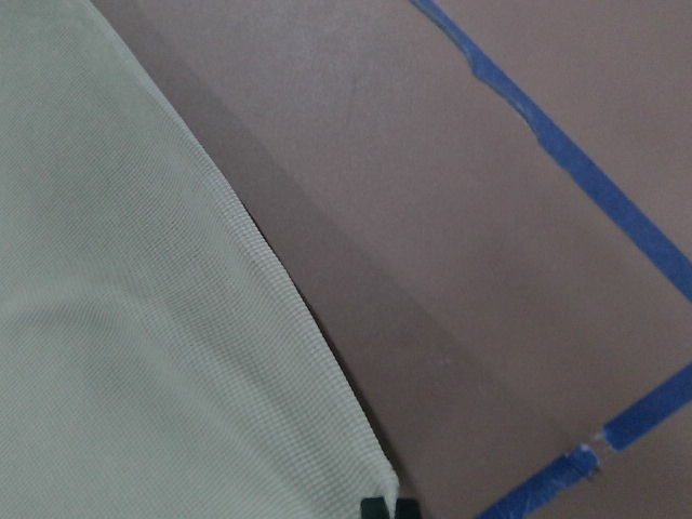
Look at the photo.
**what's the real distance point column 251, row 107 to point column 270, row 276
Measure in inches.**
3.4

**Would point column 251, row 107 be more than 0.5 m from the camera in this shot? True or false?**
False

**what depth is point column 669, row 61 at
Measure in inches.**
7.6

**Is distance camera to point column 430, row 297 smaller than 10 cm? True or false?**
False

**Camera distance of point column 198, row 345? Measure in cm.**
20.7

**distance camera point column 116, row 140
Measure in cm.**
24.4

